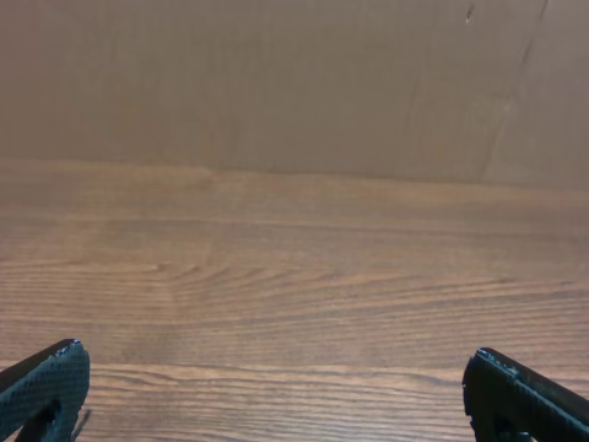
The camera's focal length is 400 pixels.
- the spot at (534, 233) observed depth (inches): 20.6
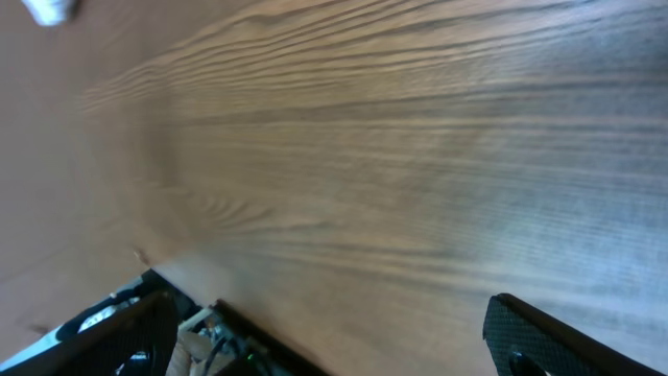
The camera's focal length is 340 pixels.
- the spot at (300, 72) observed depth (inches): 8.9
